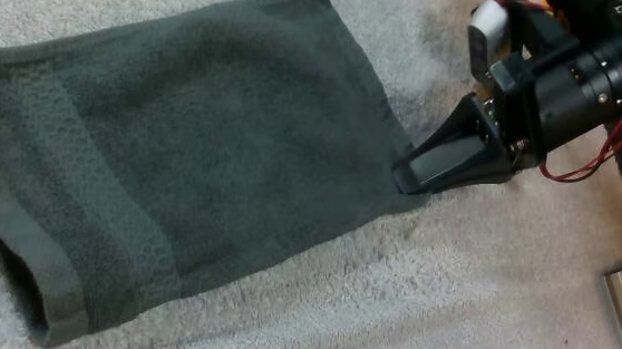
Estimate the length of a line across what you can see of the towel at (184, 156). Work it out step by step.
Real size ≈ 14.4 cm
Opposite edges: (134, 24), (232, 280)
Apparent size = √((232 - 134)² + (280 - 24)²) = 274 px
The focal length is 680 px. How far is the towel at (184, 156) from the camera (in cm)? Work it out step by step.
Depth = focal length × real size / apparent size = 680 × 14.4 / 274 = 35.7 cm
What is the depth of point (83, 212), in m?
0.316
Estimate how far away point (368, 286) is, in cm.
41.7
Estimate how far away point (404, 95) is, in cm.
46.0
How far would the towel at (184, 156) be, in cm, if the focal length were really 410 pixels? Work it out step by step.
Depth = focal length × real size / apparent size = 410 × 14.4 / 274 = 21.5 cm
